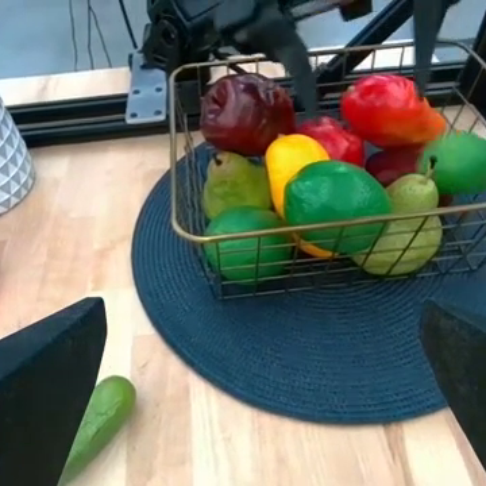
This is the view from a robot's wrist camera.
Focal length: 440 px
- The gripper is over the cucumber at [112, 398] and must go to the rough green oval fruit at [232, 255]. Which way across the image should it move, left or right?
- right
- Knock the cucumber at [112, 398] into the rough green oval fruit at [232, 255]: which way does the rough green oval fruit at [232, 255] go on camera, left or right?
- right
